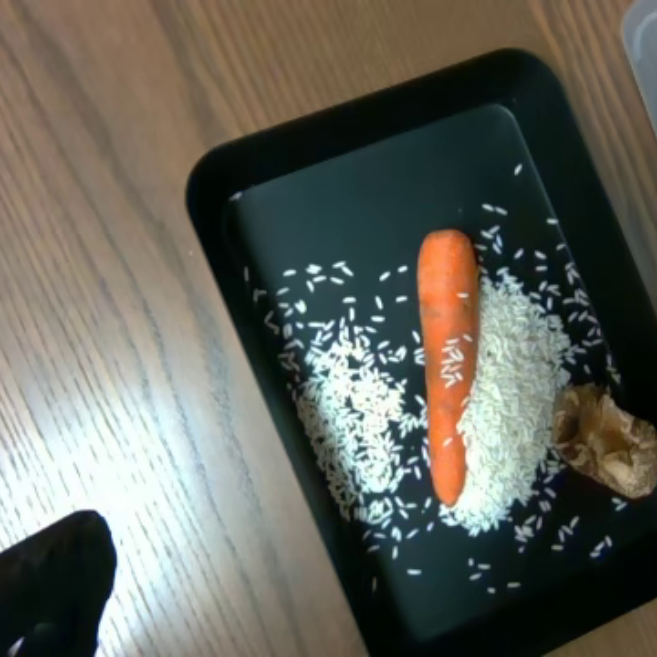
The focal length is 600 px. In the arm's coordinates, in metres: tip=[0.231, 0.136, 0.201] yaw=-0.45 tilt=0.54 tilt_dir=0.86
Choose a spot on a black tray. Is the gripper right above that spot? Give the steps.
Black tray: at (327, 190)
Where the gripper would land: (330, 420)
Gap right in the picture ≈ -0.004 m
Gap up in the picture ≈ 0.118 m
Picture right, in the arm's axes = (cos(yaw), sin(yaw)) = (cos(-0.45), sin(-0.45)) = (0.900, -0.435)
Picture up, in the arm's axes = (-sin(yaw), cos(yaw)) = (0.435, 0.900)
Move = gap right · picture right + gap up · picture up = -0.004 · (0.900, -0.435) + 0.118 · (0.435, 0.900) = (0.048, 0.108) m
Target = tip + move = (0.231, 0.136) + (0.048, 0.108) = (0.279, 0.244) m
Length of the move = √(0.048² + 0.108²) = 0.118 m
Lined up (within 0.02 m)? 0.118 ≥ 0.02, so no
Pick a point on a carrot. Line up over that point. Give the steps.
Carrot: at (449, 272)
Where the gripper would land: (330, 420)
Gap right in the picture ≈ 0.056 m
Gap up in the picture ≈ 0.073 m
Picture right, in the arm's axes = (cos(yaw), sin(yaw)) = (cos(-0.45), sin(-0.45)) = (0.900, -0.435)
Picture up, in the arm's axes = (-sin(yaw), cos(yaw)) = (0.435, 0.900)
Move = gap right · picture right + gap up · picture up = 0.056 · (0.900, -0.435) + 0.073 · (0.435, 0.900) = (0.082, 0.041) m
Target = tip + move = (0.231, 0.136) + (0.082, 0.041) = (0.313, 0.177) m
Length of the move = √(0.082² + 0.041²) = 0.092 m
Lined up to begin with (within 0.02 m)? 0.092 ≥ 0.02, so no
